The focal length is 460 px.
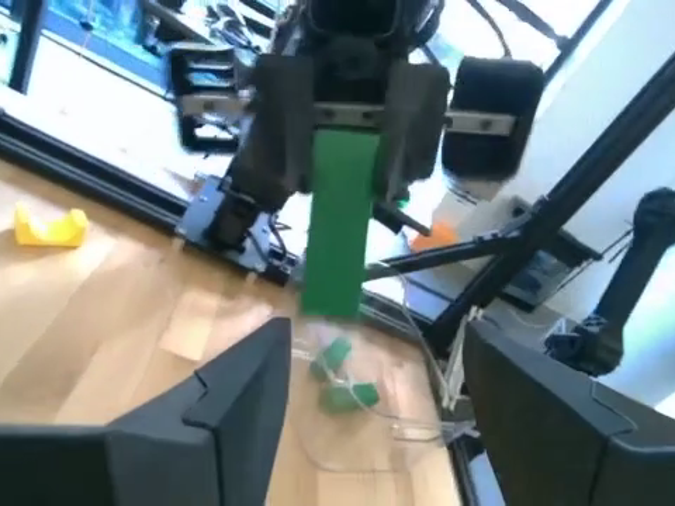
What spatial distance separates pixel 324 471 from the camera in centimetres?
44.6

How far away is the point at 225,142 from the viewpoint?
280 mm

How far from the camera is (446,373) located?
676 millimetres

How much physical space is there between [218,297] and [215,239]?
0.092 m

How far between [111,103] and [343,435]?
8.737 feet

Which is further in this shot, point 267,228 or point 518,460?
point 267,228

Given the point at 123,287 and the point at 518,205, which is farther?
the point at 518,205

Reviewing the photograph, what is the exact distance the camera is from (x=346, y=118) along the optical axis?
254 millimetres

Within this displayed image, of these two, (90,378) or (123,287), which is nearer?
(90,378)

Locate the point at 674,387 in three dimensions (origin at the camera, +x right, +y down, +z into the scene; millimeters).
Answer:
(2163, 863, 2900)

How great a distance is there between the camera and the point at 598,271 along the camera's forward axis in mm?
3431

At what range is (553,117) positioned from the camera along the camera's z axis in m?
2.983

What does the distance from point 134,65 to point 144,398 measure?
299.0 centimetres

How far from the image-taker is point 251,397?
2.77 inches

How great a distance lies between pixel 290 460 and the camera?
436 millimetres

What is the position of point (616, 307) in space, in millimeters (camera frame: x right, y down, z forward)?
(441, 86, 717)

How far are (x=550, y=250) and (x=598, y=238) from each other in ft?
1.428
